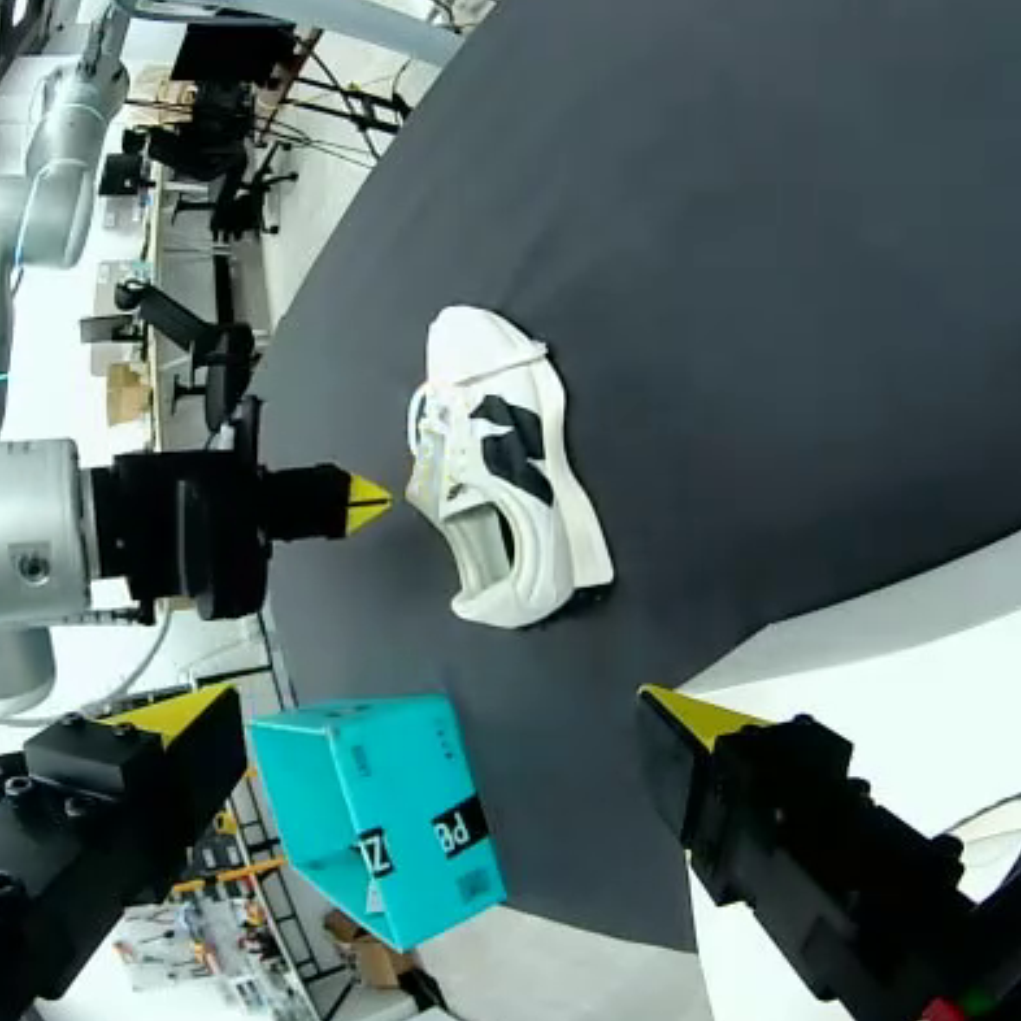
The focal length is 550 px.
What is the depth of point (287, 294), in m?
3.005
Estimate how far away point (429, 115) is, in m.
0.560
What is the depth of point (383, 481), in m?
0.692
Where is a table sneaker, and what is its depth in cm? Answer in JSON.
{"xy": [510, 505], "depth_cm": 39.4}
